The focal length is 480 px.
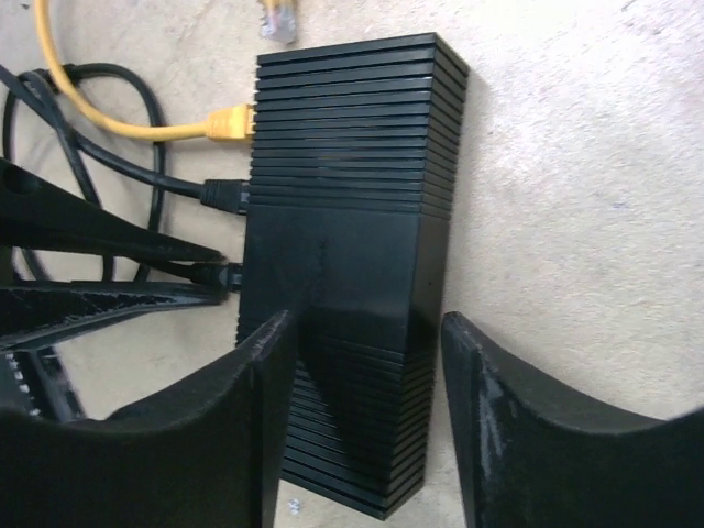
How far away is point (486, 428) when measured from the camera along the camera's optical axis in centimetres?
7.2

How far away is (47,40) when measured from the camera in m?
0.260

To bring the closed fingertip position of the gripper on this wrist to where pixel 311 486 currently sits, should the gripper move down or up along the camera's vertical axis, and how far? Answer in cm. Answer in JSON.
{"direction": "down", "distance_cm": 4.4}

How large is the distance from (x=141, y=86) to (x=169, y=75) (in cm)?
1.6

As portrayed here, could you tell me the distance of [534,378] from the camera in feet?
0.289

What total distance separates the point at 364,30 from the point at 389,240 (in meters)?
0.085

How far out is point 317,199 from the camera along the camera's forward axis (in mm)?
154

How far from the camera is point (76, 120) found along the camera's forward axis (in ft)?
0.876

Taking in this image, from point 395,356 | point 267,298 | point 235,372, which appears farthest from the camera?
point 267,298

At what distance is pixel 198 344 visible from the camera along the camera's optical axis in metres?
0.217

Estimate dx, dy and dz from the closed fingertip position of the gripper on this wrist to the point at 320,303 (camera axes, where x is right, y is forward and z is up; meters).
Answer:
(-0.015, 0.004, 0.016)

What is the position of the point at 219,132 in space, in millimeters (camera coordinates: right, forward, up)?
(-53, 193, 52)

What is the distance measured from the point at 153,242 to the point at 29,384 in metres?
0.184

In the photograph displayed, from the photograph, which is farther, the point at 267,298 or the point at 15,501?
the point at 267,298

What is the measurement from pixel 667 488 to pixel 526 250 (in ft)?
0.389

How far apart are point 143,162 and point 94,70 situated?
62 mm

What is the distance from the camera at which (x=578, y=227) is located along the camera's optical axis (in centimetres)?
13.5

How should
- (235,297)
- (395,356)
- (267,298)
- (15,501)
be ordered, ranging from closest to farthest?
1. (15,501)
2. (395,356)
3. (267,298)
4. (235,297)

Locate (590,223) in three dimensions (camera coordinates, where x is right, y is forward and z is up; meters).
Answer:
(0.068, 0.133, 0.012)

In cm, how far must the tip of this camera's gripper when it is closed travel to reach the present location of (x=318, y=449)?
3.4

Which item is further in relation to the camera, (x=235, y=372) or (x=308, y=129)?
(x=308, y=129)

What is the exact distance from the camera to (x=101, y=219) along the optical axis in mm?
162

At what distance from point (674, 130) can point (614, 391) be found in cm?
7.3

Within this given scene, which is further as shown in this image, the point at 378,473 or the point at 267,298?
the point at 267,298

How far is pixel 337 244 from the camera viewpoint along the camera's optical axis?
0.490 ft

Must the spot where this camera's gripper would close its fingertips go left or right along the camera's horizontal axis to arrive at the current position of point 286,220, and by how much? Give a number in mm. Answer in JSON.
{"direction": "left", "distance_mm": 27}

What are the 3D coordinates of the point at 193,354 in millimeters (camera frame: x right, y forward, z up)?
(-72, 218, -41)
